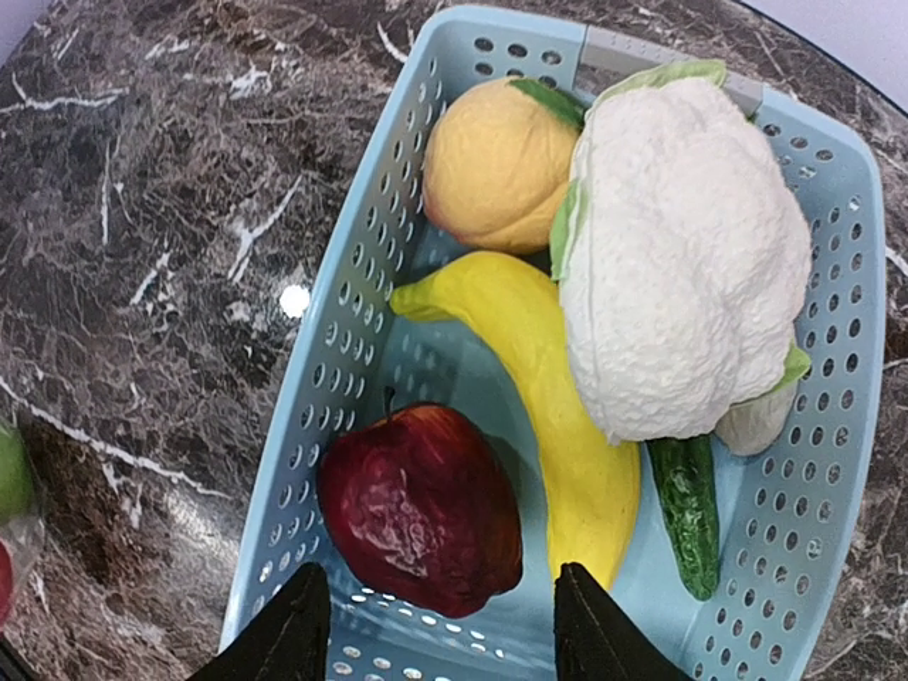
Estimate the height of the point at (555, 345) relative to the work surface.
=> Approximately 2.8 in
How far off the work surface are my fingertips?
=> Approximately 5.1 in
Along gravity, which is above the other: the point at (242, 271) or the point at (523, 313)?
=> The point at (523, 313)
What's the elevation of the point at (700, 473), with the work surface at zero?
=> Approximately 1.3 in
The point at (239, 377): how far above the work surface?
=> Approximately 0.0 in
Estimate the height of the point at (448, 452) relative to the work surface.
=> Approximately 2.5 in
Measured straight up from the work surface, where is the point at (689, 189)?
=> Approximately 5.3 in
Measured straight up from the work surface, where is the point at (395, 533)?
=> Approximately 3.0 in
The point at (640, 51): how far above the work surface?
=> Approximately 3.4 in
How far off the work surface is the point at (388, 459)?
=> Approximately 2.8 in
